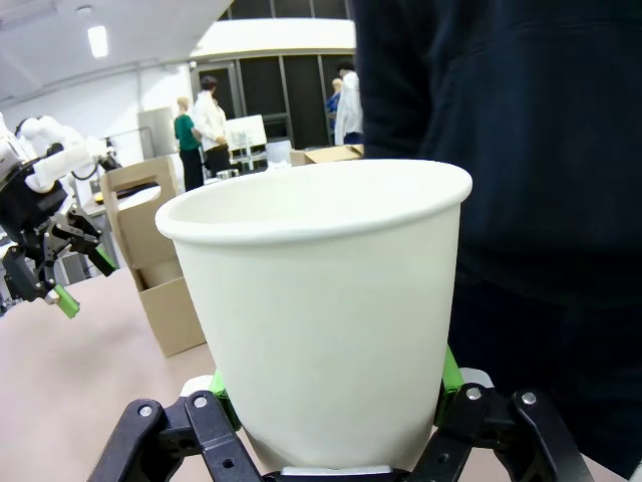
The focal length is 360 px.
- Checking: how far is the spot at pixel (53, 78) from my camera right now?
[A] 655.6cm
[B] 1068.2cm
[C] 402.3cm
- [C] 402.3cm
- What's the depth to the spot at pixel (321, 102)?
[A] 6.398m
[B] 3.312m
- [A] 6.398m
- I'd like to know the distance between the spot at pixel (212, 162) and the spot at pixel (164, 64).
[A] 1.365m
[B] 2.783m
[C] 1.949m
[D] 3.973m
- [B] 2.783m
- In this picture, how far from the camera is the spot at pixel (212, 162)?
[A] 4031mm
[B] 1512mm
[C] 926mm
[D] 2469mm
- [A] 4031mm
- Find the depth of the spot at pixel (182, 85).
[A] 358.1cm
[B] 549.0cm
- [B] 549.0cm
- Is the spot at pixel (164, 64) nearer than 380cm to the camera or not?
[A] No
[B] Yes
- [A] No
